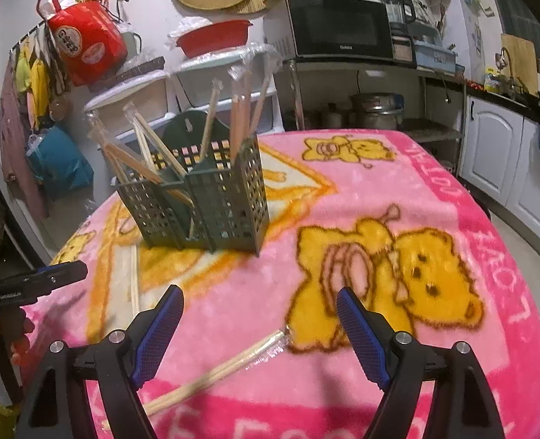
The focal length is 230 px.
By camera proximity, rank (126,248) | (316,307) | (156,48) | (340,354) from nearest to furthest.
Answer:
(340,354), (316,307), (126,248), (156,48)

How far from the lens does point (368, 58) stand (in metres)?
0.68

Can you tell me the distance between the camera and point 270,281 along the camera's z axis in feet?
0.76

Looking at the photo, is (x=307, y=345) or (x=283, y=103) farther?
(x=283, y=103)

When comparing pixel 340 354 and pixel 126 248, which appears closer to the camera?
pixel 340 354

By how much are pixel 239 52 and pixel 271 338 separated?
780 mm

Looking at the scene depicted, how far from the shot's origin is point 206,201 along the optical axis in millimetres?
238

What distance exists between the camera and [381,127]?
2.930ft

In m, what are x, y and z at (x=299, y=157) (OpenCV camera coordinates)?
(0.064, -0.132, 0.483)

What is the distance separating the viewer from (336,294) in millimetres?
205

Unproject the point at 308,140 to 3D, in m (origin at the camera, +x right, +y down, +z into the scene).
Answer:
(0.101, -0.207, 0.577)

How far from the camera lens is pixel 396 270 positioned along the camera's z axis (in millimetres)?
213

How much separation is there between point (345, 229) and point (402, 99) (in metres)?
1.14

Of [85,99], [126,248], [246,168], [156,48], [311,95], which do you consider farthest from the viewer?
[311,95]

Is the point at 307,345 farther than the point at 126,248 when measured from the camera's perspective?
No

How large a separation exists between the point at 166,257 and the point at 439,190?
0.44 m

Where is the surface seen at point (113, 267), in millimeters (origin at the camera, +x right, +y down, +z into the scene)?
(-231, 68, 283)

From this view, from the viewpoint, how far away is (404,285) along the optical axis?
0.20 m

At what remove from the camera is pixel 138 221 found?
0.28 metres

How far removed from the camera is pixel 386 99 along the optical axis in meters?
0.82

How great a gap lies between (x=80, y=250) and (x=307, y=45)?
89.3 cm

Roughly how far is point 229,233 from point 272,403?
182mm

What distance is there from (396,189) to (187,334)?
0.35 meters
